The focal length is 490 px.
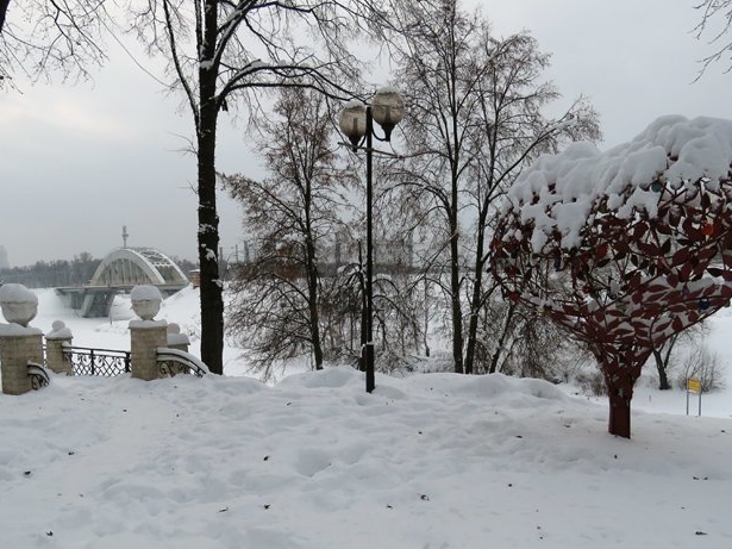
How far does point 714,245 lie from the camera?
3.76 m

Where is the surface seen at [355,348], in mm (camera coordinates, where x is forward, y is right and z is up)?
(17400, -397, -2638)

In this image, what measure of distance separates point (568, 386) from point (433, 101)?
17101 millimetres

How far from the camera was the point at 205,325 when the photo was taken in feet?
30.1

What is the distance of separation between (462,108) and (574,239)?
11.5 m

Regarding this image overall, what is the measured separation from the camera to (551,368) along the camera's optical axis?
53.2 ft

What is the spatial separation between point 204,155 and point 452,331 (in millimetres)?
9715

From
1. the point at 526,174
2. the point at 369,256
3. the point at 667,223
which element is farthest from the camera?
the point at 369,256

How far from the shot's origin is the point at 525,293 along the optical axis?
4.94 metres

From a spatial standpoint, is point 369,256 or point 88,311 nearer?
point 369,256

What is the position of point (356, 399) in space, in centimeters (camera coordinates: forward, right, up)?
(624, -13, -160)

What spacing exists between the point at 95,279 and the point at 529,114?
66.5 meters

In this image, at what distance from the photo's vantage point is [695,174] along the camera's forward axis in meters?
3.66

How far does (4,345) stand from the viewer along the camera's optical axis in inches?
313

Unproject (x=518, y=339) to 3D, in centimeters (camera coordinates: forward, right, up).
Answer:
(1481, 456, -197)

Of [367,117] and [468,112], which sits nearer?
[367,117]

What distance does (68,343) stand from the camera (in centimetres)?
1284

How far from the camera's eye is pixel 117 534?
320 cm

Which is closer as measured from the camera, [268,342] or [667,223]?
[667,223]

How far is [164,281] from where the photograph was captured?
59.6 meters

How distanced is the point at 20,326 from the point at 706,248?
967cm

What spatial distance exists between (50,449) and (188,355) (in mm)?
3135

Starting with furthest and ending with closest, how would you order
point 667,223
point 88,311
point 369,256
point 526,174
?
point 88,311 → point 369,256 → point 526,174 → point 667,223
